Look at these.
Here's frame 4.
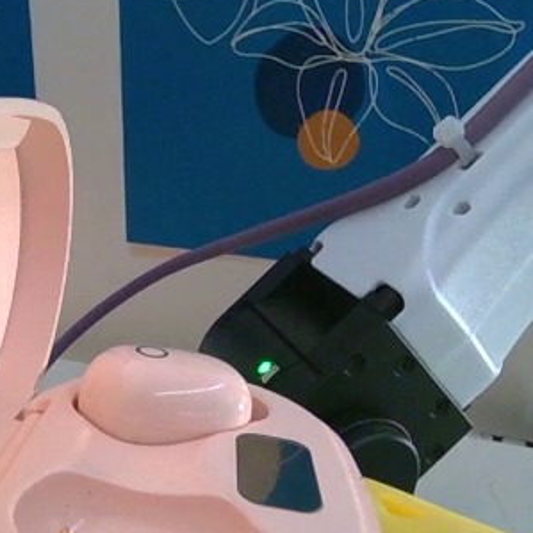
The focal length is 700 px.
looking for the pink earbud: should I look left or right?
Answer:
Left
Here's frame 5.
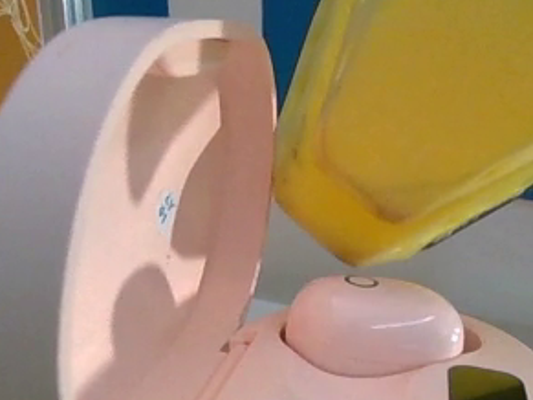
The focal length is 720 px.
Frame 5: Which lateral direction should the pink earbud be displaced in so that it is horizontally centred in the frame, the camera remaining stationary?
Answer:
Left
